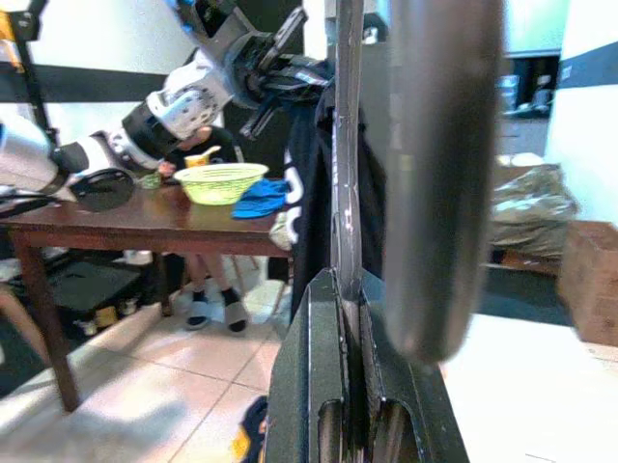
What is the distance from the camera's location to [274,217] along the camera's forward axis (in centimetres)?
96.7

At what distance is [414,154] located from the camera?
0.06m

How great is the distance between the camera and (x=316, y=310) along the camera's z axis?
0.262 feet

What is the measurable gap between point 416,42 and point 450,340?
47 mm

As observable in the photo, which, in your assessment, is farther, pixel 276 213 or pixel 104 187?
pixel 276 213

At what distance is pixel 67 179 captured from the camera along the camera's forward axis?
0.39m

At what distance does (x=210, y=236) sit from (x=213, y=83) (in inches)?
22.79

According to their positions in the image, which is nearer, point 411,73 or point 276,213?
point 411,73

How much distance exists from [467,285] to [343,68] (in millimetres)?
57

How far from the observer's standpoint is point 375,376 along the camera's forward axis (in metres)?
0.07

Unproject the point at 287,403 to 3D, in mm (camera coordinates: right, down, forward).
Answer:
(-4, 31, 66)

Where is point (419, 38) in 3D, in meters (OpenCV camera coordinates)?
(0.015, -0.024, 0.052)

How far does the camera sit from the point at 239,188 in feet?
3.35

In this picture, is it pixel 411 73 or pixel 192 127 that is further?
pixel 192 127

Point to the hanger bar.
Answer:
[345, 146]

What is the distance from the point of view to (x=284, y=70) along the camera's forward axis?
1.065 feet

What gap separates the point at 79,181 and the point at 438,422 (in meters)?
0.42

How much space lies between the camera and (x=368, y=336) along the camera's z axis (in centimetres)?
7.2
